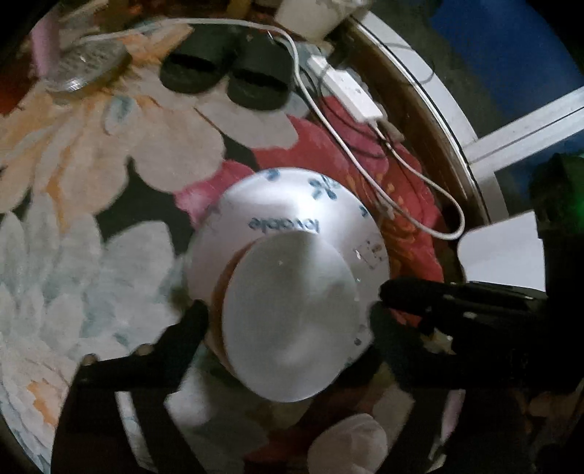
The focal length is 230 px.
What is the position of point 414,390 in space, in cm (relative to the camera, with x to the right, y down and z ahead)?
(4.3, 5.1, 5.7)

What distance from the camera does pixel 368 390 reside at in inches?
9.19

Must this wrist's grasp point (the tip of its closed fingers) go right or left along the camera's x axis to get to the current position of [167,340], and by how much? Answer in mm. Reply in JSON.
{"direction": "left", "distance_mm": 49}

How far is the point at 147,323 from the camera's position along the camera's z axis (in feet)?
0.532

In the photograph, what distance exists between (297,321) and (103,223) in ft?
0.648

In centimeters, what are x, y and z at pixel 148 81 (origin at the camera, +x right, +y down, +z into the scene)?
(-20.1, -22.5, 20.4)

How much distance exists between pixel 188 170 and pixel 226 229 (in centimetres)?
9.3

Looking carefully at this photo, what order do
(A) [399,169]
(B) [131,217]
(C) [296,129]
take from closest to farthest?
1. (B) [131,217]
2. (C) [296,129]
3. (A) [399,169]

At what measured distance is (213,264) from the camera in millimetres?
163

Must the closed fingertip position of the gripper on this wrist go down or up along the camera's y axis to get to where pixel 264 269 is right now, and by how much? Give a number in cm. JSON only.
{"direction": "up", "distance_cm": 2.1}

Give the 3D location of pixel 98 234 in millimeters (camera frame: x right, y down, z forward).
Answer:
(-183, -7, 155)

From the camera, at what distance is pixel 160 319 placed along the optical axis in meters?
0.169

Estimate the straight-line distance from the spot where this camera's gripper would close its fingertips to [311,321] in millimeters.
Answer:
18

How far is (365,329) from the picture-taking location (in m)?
0.204

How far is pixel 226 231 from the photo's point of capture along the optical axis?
0.178 m

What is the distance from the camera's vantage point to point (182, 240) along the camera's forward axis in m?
0.196

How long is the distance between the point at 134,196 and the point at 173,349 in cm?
17.8

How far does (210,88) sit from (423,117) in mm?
471

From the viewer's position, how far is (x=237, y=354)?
99 millimetres

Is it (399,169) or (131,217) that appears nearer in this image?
(131,217)

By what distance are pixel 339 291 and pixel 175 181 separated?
188 millimetres

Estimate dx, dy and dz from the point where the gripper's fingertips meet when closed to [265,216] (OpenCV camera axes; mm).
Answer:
(-24, -59, 72)

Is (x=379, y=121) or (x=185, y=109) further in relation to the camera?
(x=379, y=121)

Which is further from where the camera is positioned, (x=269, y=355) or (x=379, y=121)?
(x=379, y=121)

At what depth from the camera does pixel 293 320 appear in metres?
0.123

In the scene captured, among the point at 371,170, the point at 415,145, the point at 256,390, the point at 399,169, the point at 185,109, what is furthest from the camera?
the point at 415,145

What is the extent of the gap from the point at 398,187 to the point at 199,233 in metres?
0.364
